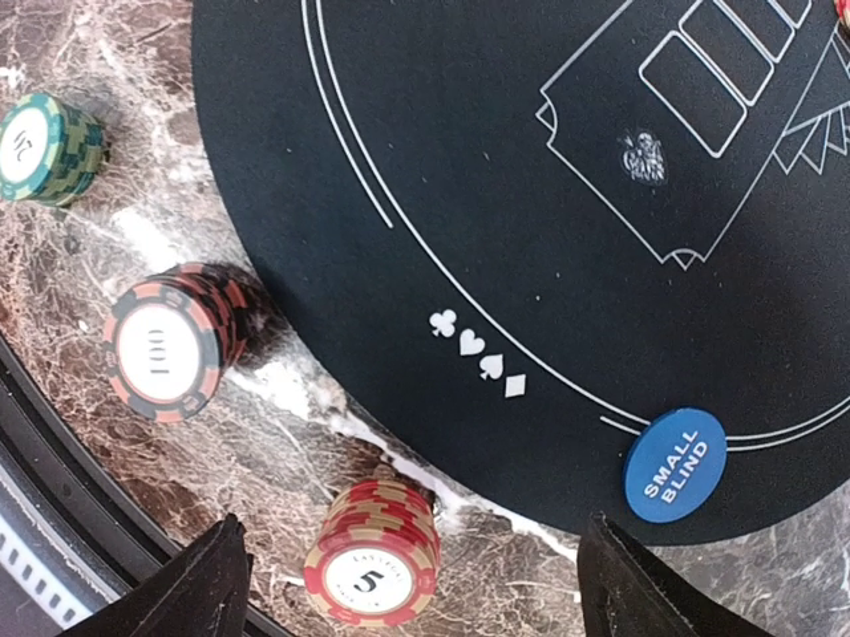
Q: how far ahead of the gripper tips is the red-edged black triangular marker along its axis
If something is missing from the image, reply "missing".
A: missing
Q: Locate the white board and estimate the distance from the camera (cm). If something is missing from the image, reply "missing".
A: missing
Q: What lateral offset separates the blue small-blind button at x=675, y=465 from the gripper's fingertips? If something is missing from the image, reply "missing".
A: 10.1 cm right.
